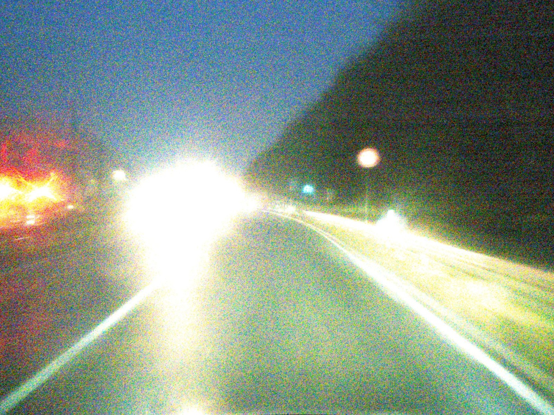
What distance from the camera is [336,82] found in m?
18.9

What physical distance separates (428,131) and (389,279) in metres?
8.86

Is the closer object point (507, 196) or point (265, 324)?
point (265, 324)

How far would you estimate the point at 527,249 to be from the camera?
37.4 feet

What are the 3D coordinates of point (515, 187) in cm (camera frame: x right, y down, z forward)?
(850, -66, 1963)

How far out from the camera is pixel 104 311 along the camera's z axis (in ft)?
24.5

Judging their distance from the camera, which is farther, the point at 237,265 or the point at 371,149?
the point at 371,149

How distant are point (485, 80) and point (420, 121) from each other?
4.20m

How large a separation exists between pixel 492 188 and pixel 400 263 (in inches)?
411

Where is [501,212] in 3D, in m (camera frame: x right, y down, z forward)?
(7.42, 0.15, 18.22)

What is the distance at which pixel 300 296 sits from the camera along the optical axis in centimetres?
900

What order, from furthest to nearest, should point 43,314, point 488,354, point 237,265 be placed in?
point 237,265, point 43,314, point 488,354

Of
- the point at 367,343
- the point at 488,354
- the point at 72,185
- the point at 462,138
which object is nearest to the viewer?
the point at 488,354

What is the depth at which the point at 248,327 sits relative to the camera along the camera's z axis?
6.82 metres

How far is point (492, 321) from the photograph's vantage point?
6560 millimetres

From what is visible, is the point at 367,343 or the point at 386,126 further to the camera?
the point at 386,126

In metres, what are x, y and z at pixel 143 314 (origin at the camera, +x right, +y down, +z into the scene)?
(-1.79, 1.37, 7.59)

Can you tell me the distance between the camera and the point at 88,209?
163 feet

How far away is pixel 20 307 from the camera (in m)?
8.53

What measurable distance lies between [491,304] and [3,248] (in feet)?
47.7

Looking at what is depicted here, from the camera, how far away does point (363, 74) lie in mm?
18738

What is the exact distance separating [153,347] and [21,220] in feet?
42.9

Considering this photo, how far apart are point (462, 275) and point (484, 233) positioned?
23.4 ft
